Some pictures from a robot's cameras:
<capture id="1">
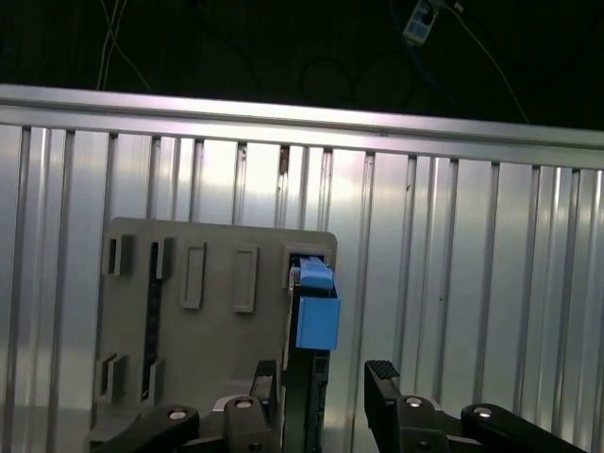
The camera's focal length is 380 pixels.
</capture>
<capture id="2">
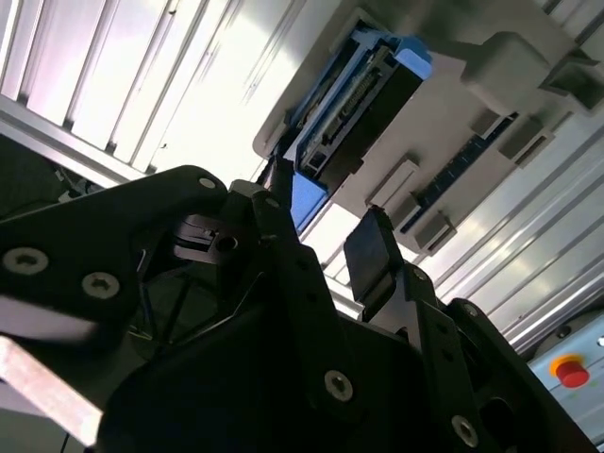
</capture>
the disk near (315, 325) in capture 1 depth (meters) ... 0.190
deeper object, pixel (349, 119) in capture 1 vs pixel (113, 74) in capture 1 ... pixel (113, 74) in capture 1
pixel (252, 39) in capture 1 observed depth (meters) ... 1.159
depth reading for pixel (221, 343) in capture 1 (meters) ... 0.339
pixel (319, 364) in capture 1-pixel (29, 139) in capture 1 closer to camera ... pixel (319, 364) in capture 1
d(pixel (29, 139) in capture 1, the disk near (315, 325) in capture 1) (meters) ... 0.334
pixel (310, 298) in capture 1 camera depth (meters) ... 0.190
